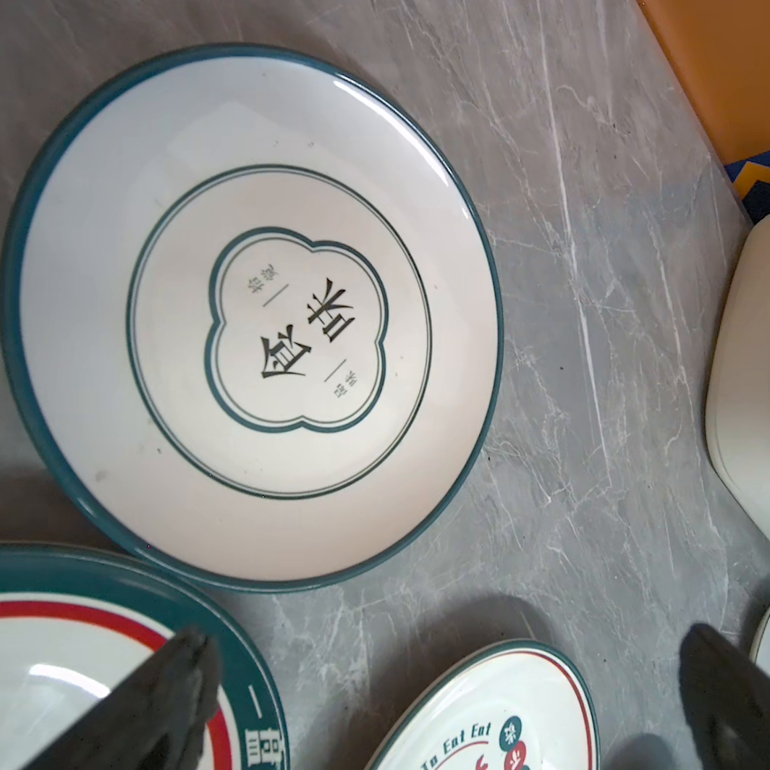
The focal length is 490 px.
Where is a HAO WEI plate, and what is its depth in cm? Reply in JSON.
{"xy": [255, 310], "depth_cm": 20.1}
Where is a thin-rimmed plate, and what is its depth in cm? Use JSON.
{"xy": [491, 751], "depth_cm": 28.0}
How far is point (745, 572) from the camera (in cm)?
51.4
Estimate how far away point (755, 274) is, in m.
0.453
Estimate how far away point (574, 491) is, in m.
0.337
